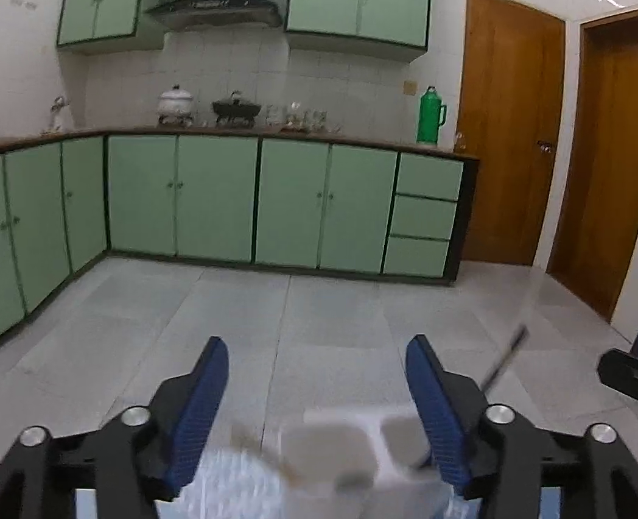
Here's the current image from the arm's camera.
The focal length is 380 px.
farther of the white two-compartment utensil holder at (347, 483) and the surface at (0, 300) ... surface at (0, 300)
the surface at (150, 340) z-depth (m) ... 1.38
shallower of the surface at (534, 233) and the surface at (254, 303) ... surface at (254, 303)
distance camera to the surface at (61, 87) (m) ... 1.89
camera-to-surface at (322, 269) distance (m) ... 2.14
